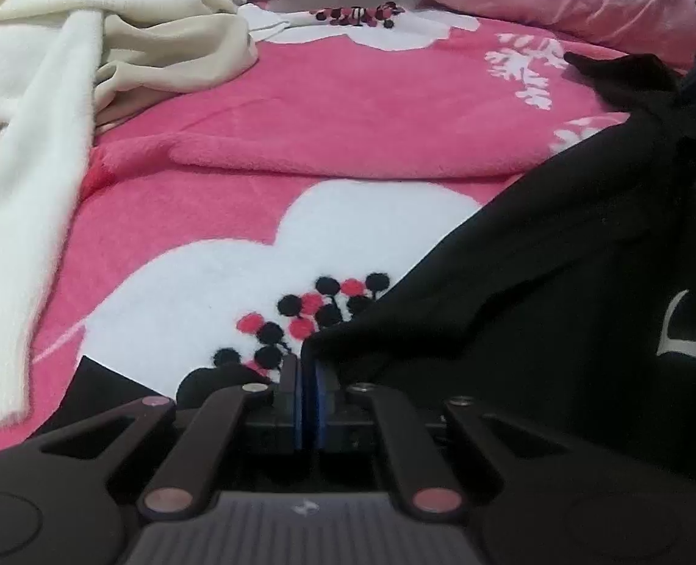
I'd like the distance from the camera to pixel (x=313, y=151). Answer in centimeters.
24.9 cm
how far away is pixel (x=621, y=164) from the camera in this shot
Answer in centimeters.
20.5 cm
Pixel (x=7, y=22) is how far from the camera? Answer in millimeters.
254 mm
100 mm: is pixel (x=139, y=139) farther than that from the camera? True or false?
true
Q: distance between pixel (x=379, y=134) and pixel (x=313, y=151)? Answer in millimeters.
44 mm
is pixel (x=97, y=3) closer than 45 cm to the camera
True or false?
true
